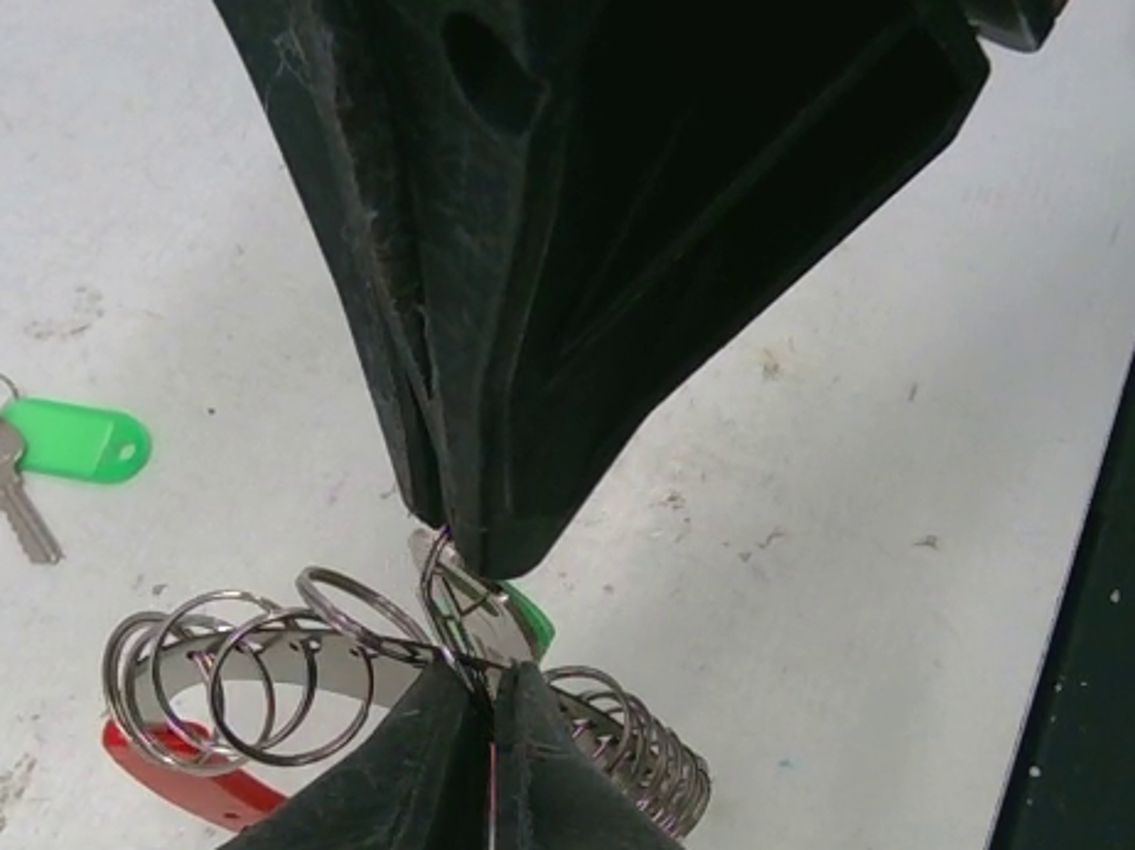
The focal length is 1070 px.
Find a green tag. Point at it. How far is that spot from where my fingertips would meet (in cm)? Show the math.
Where the fingertips would meet: pixel (488, 682), depth: about 14.9 cm
Green tag: pixel (84, 443), depth: about 30.7 cm
Ahead = object depth - fingertip depth = 30.7 - 14.9 = 15.8 cm
Right of the fingertips: about -12.2 cm
Down from the fingertips: about -5.1 cm
Total distance = sqrt(ahead^2 + right^2 + down^2) = sqrt(15.8^2 + (-12.2)^2 + (-5.1)^2) = 20.6 cm
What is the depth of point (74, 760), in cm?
27.0
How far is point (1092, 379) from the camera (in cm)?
31.9
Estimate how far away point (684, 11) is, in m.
0.09
